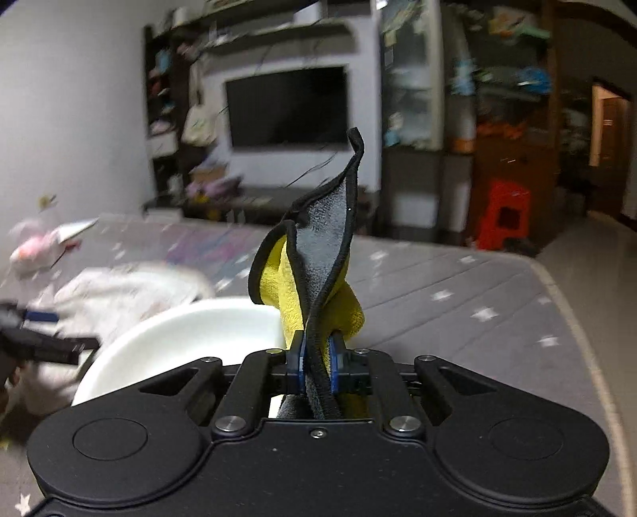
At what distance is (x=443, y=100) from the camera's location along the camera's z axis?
1.372 m

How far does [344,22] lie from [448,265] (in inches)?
72.26

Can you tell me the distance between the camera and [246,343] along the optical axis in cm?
23.5

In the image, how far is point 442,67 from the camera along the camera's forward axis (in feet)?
4.230

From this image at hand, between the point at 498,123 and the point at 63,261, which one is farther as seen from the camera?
the point at 498,123

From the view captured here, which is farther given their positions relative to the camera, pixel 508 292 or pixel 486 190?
pixel 486 190

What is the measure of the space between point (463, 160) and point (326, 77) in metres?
1.093

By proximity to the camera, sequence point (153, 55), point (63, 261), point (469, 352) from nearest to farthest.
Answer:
point (469, 352), point (63, 261), point (153, 55)

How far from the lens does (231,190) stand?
7.369 ft

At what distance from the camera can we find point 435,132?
4.858 ft

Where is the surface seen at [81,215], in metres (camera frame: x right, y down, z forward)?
(-1.692, -0.348, 1.592)

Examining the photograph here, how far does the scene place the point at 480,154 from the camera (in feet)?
5.629

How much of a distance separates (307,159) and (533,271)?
2017 mm

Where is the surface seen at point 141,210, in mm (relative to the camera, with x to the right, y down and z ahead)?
(-1494, -458, 2149)

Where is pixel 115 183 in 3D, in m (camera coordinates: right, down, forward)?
(-1.577, -0.631, 1.845)

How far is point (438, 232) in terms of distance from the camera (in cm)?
190.3

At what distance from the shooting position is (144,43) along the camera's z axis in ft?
5.416

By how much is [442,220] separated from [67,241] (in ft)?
6.730

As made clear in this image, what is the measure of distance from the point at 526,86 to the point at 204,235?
90.24 inches

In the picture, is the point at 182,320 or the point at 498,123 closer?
the point at 182,320

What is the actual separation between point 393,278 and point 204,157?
8.065 feet

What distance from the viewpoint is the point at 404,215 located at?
78.15 inches

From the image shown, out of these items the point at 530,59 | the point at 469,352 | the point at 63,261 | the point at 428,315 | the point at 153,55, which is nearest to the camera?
the point at 469,352
